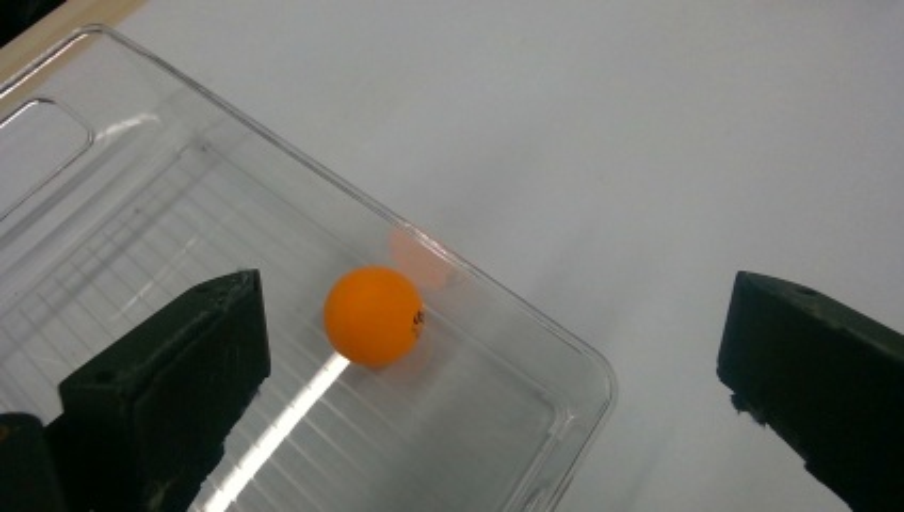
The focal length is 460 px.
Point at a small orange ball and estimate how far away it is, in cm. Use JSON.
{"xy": [374, 304], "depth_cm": 17.8}
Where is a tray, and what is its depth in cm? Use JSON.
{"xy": [160, 197], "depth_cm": 26.0}
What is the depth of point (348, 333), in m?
0.178
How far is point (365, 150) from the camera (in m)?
0.262
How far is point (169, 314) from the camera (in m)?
0.070
